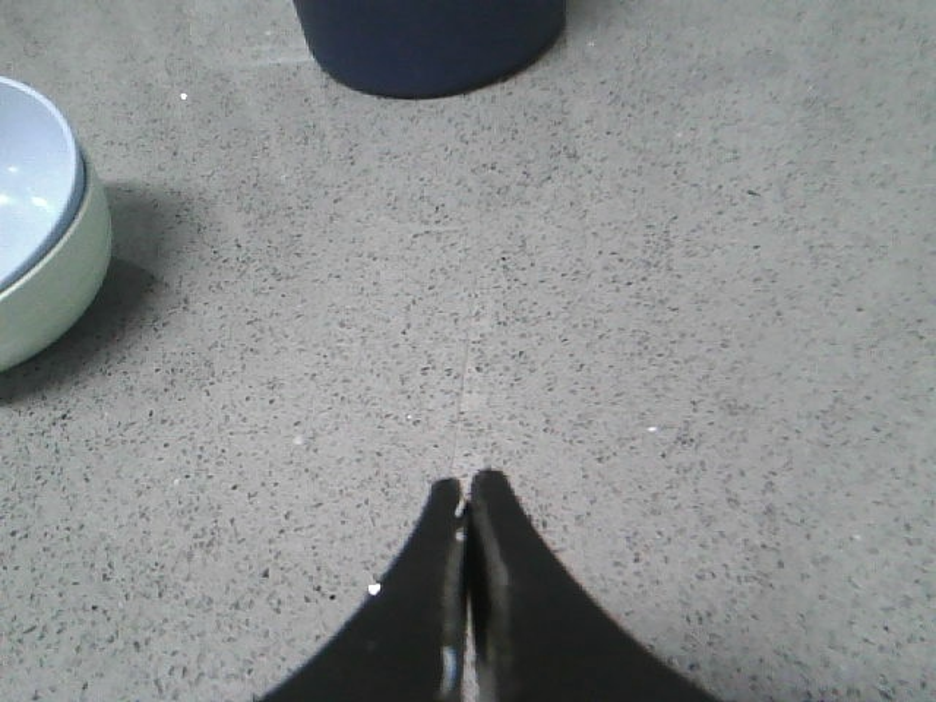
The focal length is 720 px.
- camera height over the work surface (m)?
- approx. 0.235 m
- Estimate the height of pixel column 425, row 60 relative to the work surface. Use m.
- approx. 0.025 m
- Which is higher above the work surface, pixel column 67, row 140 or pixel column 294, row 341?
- pixel column 67, row 140
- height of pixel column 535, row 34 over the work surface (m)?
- approx. 0.017 m
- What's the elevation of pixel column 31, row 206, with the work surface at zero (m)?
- approx. 0.025 m
